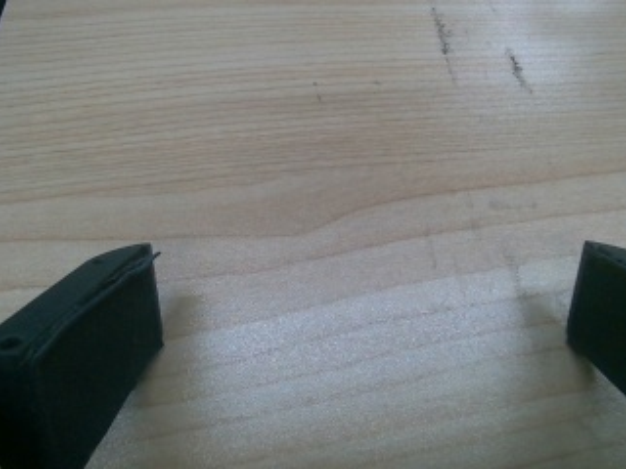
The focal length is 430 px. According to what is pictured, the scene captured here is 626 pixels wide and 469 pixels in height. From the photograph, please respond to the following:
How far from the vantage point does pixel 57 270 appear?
0.114 m

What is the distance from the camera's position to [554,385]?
0.332 ft

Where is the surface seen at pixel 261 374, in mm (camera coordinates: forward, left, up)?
(103, 13, -34)

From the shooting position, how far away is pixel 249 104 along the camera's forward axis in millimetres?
136

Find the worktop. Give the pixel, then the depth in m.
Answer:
[296,147], 0.130 m

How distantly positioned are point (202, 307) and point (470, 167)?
0.285 feet

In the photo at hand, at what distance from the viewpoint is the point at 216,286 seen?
0.112 m

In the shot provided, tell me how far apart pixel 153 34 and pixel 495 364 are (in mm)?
151

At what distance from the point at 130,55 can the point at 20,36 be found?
1.61 inches

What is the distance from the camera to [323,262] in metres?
0.115

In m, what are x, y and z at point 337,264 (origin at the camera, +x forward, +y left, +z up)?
(0.114, -0.007, -0.008)

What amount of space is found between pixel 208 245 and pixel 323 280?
0.109 feet

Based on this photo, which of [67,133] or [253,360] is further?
[67,133]

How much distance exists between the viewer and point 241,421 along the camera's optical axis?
99 millimetres

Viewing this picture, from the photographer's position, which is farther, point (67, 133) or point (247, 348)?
point (67, 133)

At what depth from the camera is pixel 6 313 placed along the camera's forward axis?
109 mm

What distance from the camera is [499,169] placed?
12.6 cm
